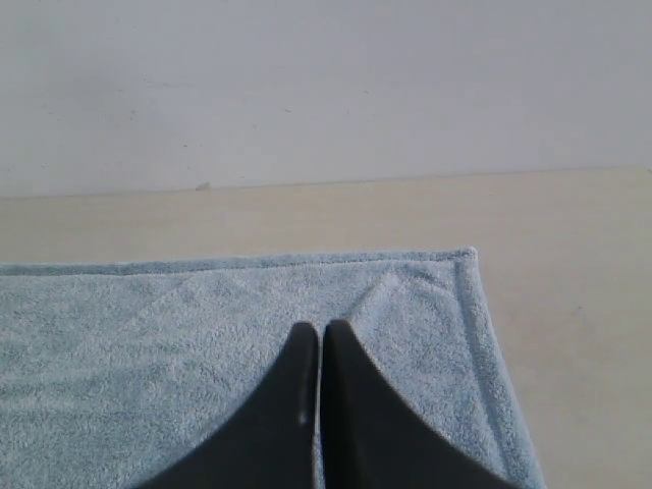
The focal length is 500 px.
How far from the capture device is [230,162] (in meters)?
0.688

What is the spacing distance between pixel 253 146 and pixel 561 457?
50.2 cm

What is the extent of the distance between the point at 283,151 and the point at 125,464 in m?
0.434

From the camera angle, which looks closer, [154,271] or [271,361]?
[271,361]

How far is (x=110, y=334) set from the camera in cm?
44.8

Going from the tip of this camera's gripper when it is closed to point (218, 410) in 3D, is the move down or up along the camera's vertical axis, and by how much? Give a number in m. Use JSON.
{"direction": "down", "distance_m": 0.101}

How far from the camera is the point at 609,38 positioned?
0.574 metres

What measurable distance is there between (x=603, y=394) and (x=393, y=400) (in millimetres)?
327

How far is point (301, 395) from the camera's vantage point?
0.083m

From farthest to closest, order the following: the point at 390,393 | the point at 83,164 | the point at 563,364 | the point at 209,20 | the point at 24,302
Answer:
1. the point at 83,164
2. the point at 209,20
3. the point at 24,302
4. the point at 563,364
5. the point at 390,393

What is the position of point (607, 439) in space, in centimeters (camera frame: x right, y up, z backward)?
(17.5, -13.3, -31.2)

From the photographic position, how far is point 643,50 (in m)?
0.579

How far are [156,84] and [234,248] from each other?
0.241m

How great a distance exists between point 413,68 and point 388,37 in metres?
0.048

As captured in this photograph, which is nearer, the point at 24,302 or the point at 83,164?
the point at 24,302

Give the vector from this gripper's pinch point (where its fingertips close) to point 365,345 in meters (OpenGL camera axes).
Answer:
(0.033, -0.067, -0.285)

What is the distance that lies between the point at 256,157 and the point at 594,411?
489mm

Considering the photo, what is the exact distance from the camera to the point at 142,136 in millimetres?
673

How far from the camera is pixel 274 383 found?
87mm

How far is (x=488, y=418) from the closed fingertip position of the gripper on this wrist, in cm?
25.7

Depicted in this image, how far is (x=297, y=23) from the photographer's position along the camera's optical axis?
58.5 cm

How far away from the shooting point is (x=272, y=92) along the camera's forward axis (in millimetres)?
630

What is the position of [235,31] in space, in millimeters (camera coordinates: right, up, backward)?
(-104, 226, -593)

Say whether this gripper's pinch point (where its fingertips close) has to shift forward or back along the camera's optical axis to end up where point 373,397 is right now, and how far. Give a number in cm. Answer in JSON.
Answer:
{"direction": "back", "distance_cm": 3.7}

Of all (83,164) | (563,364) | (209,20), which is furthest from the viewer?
(83,164)

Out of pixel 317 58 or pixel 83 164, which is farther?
pixel 83 164

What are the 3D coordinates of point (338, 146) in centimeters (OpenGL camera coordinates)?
(1.9, 10.2, -66.6)
